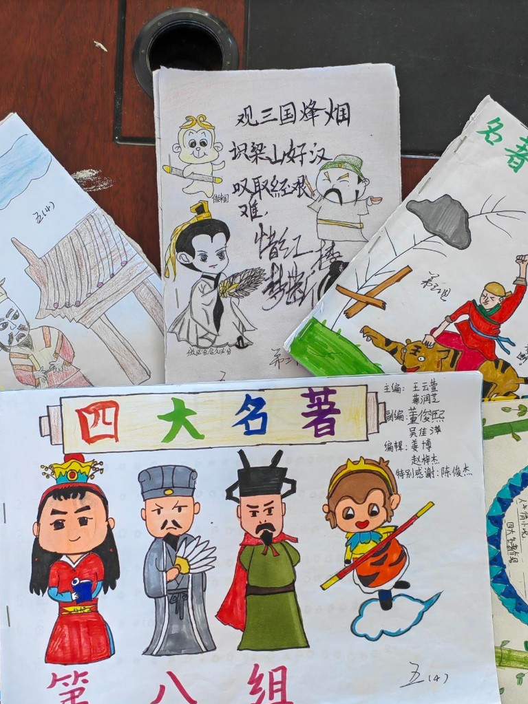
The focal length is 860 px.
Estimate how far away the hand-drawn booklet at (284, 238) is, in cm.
53.2
